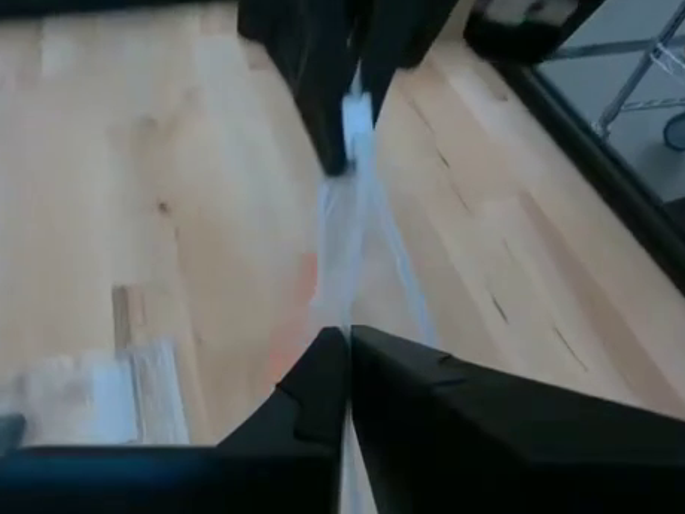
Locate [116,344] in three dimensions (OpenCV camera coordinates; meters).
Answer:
(-0.128, 0.050, 0.262)

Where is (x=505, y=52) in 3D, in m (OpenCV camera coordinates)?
(0.067, -0.084, 0.206)

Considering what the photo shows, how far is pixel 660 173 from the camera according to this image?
155.0cm

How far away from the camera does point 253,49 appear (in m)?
0.449

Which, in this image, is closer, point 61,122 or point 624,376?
point 624,376

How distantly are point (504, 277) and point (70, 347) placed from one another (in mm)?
271

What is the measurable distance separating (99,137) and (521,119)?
0.350m

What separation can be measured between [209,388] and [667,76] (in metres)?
1.420

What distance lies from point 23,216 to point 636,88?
4.740ft

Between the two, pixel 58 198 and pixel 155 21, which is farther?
pixel 155 21

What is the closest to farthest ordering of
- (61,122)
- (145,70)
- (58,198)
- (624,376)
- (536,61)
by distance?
(536,61) → (624,376) → (58,198) → (61,122) → (145,70)

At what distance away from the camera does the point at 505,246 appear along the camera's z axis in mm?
345

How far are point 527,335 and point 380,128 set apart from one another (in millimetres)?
199

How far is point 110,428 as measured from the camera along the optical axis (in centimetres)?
23.6

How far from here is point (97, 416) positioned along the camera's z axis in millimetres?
238

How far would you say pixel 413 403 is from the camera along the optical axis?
6.9 cm

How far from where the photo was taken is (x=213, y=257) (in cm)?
30.7

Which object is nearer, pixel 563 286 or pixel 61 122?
pixel 563 286

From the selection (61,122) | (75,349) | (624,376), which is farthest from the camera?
(61,122)

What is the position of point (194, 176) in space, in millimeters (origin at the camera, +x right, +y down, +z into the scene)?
(-109, -59, 345)

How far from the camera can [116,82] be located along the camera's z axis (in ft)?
1.304

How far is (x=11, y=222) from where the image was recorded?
30.0 cm

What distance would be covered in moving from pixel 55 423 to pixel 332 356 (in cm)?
21.7
